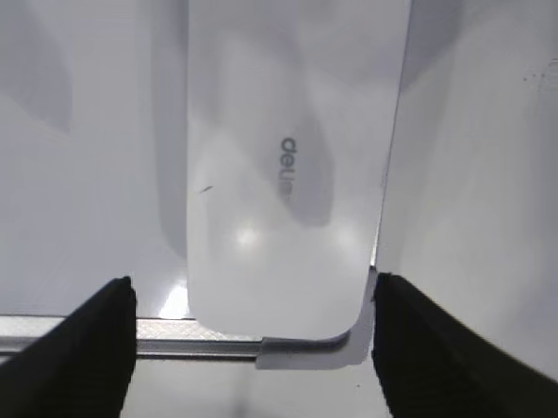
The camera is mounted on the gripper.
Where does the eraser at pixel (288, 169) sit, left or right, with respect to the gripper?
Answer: Hmm, right.
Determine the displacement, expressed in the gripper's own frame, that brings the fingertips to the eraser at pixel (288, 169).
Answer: You'd move 1.2 cm to the right, 2.3 cm up and 4.1 cm forward.
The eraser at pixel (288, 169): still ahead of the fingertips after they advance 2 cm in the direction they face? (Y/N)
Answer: Y
